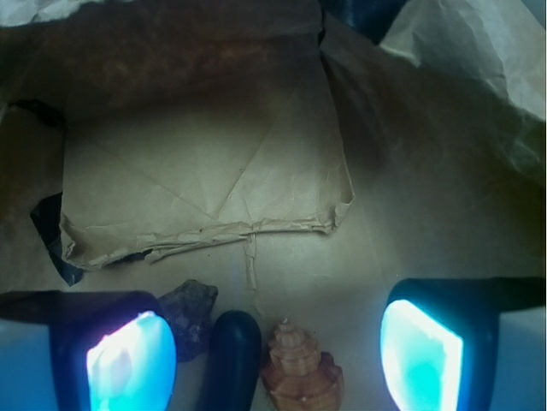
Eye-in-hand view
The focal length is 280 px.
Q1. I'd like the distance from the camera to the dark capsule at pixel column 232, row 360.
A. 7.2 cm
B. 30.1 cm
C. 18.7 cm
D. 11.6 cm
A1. D.

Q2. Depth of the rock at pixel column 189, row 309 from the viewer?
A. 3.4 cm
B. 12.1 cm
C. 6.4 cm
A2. B.

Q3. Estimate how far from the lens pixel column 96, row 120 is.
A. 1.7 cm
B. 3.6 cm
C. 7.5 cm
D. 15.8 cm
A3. D.

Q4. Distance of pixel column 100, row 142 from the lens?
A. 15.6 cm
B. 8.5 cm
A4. A.

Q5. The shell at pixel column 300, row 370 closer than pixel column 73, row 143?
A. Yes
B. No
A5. A.

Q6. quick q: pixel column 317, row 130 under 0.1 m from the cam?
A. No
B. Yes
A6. A.

